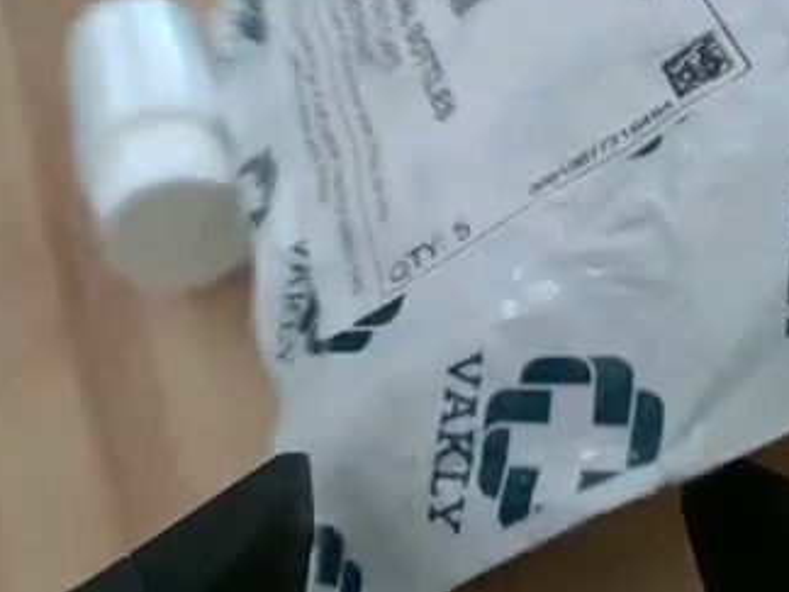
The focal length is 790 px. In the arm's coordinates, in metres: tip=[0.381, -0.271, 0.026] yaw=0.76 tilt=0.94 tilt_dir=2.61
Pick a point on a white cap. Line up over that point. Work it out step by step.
White cap: pixel (154, 157)
Going straight down, the gripper lands at: (490, 474)
Gap right in the image ≈ -0.069 m
Gap up in the image ≈ 0.078 m
Image right, in the arm's axes = (cos(yaw), sin(yaw)) = (cos(0.76), sin(0.76)) = (0.725, 0.689)
Image up, in the arm's axes = (-sin(yaw), cos(yaw)) = (-0.689, 0.725)
Move = gap right * image right + gap up * image up = -0.069 * (0.725, 0.689) + 0.078 * (-0.689, 0.725) = (-0.104, 0.009) m
Goal = tip + move = (0.381, -0.271) + (-0.104, 0.009) = (0.277, -0.262) m
Distance to move = sqrt((-0.104)^2 + 0.009^2) = 0.104 m
Lined up to begin with (within 0.02 m)? 0.104 >= 0.02, so no
